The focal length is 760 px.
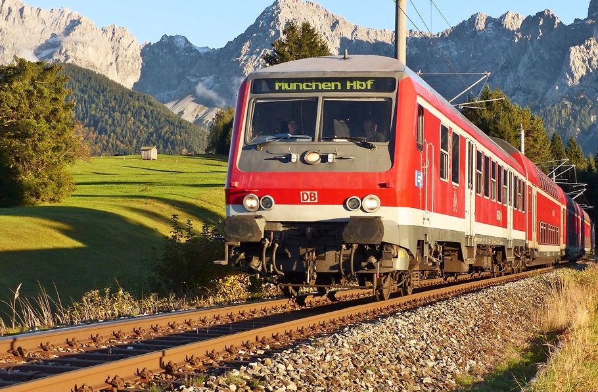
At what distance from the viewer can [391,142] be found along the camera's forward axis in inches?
429

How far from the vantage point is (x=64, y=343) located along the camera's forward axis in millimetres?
8444

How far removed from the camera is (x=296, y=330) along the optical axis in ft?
31.7

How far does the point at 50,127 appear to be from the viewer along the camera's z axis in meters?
47.6

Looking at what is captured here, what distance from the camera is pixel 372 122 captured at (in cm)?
1115

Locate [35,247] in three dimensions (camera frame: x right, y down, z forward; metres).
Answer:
(-9.66, 1.89, 28.33)

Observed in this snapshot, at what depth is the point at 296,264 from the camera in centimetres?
1097

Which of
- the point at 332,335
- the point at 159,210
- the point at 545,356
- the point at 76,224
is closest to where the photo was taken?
the point at 332,335

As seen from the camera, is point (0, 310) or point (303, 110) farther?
point (0, 310)

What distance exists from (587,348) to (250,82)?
613cm

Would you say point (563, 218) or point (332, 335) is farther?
point (563, 218)

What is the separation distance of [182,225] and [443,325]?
10276 mm

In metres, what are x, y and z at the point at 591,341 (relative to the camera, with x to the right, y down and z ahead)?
(4.27, 2.13, 11.15)

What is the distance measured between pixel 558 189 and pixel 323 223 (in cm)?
2850

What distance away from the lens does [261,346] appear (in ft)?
27.4

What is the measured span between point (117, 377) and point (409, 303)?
821cm

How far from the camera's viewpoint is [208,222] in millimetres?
19534

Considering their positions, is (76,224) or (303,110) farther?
(76,224)

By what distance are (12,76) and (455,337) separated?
45.8 m

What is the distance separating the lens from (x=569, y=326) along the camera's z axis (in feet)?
42.2

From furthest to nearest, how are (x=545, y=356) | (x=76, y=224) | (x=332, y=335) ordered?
(x=76, y=224), (x=545, y=356), (x=332, y=335)

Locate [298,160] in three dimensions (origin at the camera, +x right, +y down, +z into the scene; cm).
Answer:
(-1, -50, 1096)

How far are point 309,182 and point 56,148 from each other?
39.7 meters
